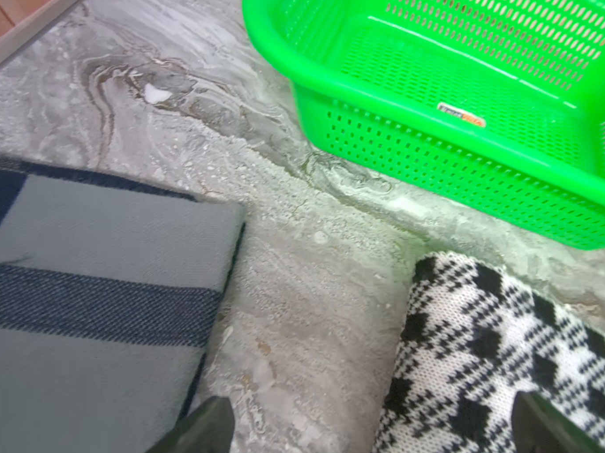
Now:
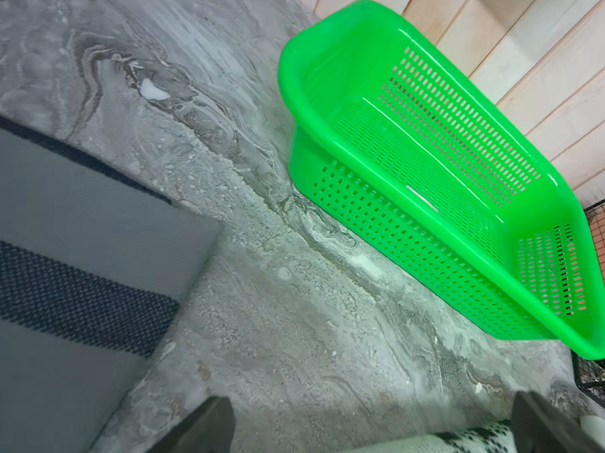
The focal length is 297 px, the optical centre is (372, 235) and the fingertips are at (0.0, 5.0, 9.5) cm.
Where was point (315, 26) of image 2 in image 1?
out of view
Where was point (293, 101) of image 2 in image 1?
[268, 50]
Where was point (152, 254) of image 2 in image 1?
[185, 252]
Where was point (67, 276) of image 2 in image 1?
[121, 290]
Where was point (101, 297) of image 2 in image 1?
[153, 301]
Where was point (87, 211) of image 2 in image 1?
[121, 228]
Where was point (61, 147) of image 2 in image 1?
[89, 176]
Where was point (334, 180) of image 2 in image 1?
[343, 123]
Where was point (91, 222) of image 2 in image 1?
[126, 237]
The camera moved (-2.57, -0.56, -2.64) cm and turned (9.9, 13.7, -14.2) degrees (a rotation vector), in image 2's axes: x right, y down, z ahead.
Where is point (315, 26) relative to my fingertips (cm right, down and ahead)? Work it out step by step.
Match in image 1: out of view, so can't triangulate
Estimated depth ≈ 23.6 cm
Right of the camera ≈ -4.6 cm
Down from the camera ≈ -15.5 cm
From the fingertips = (right, down, depth) − fingertips = (-4.6, -15.5, 23.6) − (0.0, 5.0, 9.5) = (-4.6, -20.5, 14.1) cm
Between the fingers? no
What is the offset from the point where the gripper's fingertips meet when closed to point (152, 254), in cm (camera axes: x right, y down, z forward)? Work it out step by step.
Match in image 1: (185, 252)
Lens distortion: small
Without the rotation = (185, 252) rotated by (-9.9, -13.7, 14.2) degrees = (58, 246)
Shift in x = 58 − 152 = -94 px
Pixels from centre = 58 − 372 = -314 px
Depth = (focal length × move right − pixels from centre × move ahead) ÷ shift = (297 × (-2.57) − (-314) × (-2.64)) ÷ (-94) = (-763.29 − 828.96) ÷ (-94) = -1592.25 ÷ (-94) = 16.9 cm
Right of the camera = (x − centre x) × depth ÷ focal length = (152 − 372) × 16.9 ÷ 297 = -12.5 cm
Down from the camera = (y − centre y) × depth ÷ focal length = (254 − 235) × 16.9 ÷ 297 = 1.1 cm
From the fingertips = (right, down, depth) − fingertips = (-12.5, 1.1, 16.9) − (0.0, 5.0, 9.5) = (-12.5, -3.9, 7.4) cm
Between the fingers? no
